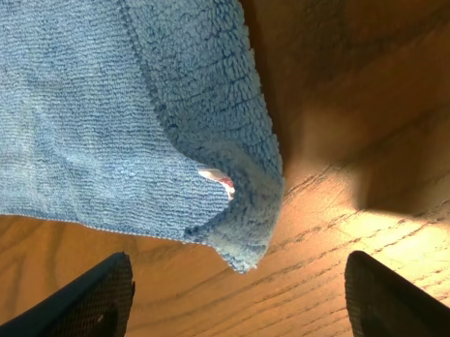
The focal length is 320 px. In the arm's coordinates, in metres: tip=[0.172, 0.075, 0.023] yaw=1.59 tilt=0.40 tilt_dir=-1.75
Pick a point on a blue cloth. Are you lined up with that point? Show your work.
Blue cloth: at (95, 94)
Going straight down, the gripper lands at: (253, 246)
Offset right in the picture: about -0.077 m
Offset up in the picture: about 0.046 m
Picture right, in the arm's axes = (cos(yaw), sin(yaw)) = (cos(1.59), sin(1.59)) = (-0.019, 1.000)
Picture up, in the arm's axes = (-sin(yaw), cos(yaw)) = (-1.000, -0.019)
Move = offset right * picture right + offset up * picture up = -0.077 * (-0.019, 1.000) + 0.046 * (-1.000, -0.019) = (-0.045, -0.078) m
New position = tip + move = (0.172, 0.075) + (-0.045, -0.078) = (0.127, -0.003) m
Length of the move = sqrt((-0.045)^2 + (-0.078)^2) = 0.090 m
Lined up (within 0.02 m)? 0.090 >= 0.02, so no
